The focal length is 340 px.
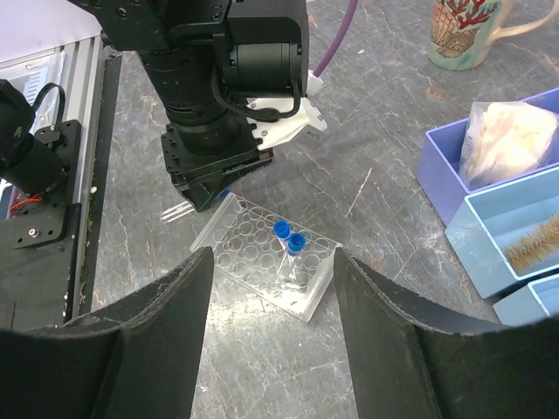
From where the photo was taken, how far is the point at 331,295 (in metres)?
0.33

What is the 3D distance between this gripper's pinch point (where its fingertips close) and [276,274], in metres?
0.20

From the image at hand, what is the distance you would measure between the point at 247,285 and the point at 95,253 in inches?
7.59

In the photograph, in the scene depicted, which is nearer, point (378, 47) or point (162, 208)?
point (162, 208)

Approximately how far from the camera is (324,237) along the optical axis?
36.0cm

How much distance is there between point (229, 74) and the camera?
22.6cm

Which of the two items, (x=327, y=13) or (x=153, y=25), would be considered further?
(x=327, y=13)

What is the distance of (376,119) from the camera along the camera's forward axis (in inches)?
16.65

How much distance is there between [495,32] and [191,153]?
0.37m

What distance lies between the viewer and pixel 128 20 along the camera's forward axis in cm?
18.6

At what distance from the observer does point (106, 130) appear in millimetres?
500

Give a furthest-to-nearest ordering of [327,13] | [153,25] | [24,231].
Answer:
[327,13] → [24,231] → [153,25]

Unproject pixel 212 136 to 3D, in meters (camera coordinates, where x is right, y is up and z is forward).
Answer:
(-0.055, 0.062, 0.288)

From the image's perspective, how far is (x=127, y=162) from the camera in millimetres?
459

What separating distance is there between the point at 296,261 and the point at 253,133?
136 mm

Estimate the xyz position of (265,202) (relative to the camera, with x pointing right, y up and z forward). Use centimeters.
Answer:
(-1.4, 0.9, 39.3)

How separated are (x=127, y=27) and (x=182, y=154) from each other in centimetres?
13.3

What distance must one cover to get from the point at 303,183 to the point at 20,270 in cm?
35.0

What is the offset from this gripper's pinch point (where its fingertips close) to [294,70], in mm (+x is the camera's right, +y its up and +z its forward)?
(13, 111, 70)

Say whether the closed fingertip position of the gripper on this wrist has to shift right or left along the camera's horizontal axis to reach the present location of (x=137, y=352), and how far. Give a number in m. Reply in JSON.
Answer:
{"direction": "left", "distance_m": 0.026}

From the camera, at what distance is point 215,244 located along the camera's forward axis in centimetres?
37.6

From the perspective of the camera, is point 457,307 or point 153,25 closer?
point 153,25

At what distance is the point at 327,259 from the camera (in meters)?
0.35

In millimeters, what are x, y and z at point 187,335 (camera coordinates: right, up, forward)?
(-28, -39, 106)

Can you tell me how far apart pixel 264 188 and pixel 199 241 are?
95 mm

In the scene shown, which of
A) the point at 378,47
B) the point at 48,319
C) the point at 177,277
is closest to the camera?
the point at 177,277

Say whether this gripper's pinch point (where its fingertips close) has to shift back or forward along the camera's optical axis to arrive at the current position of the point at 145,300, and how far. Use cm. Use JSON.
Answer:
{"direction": "back", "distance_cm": 5.9}
